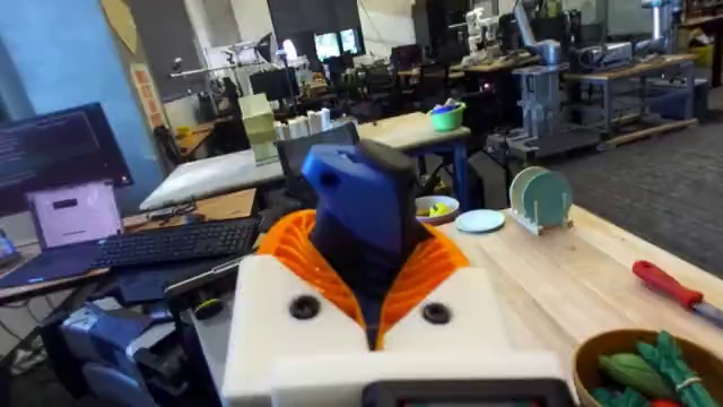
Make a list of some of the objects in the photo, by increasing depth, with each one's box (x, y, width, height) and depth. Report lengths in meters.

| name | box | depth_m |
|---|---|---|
| green vegetable | [637, 331, 81, 76] | 0.408 |
| green vegetable | [599, 354, 75, 45] | 0.419 |
| brown wooden bowl | [573, 329, 150, 78] | 0.436 |
| red handled knife | [633, 261, 90, 67] | 0.646 |
| green plate | [522, 171, 51, 55] | 0.872 |
| green plate | [509, 166, 40, 48] | 0.904 |
| white plate | [455, 209, 50, 24] | 0.968 |
| black keyboard | [92, 218, 167, 50] | 1.119 |
| white bowl | [415, 196, 45, 30] | 1.157 |
| laptop | [0, 180, 122, 108] | 1.635 |
| black computer monitor | [0, 103, 133, 113] | 1.706 |
| green plastic bowl | [427, 102, 40, 30] | 2.408 |
| black computer monitor | [250, 68, 49, 33] | 4.935 |
| black computer monitor | [390, 44, 33, 26] | 5.653 |
| black computer monitor | [314, 33, 27, 29] | 5.681 |
| black computer monitor | [339, 28, 26, 29] | 5.733 |

